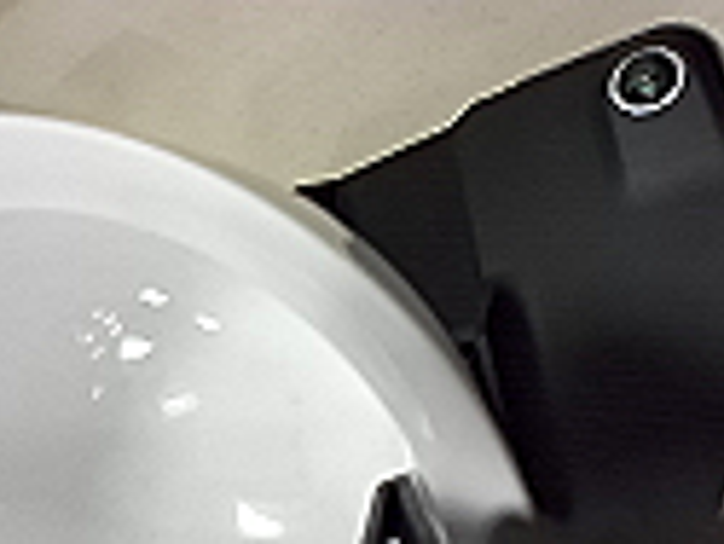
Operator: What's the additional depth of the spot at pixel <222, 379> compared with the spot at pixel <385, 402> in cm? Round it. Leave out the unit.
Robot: 3
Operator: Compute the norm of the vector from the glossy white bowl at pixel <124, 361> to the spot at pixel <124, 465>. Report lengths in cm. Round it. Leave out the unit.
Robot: 3
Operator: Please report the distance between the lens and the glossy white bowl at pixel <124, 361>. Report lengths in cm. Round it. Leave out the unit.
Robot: 16
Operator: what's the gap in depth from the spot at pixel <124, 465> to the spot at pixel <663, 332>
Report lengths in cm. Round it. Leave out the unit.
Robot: 23
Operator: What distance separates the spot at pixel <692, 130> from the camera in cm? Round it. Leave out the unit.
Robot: 40
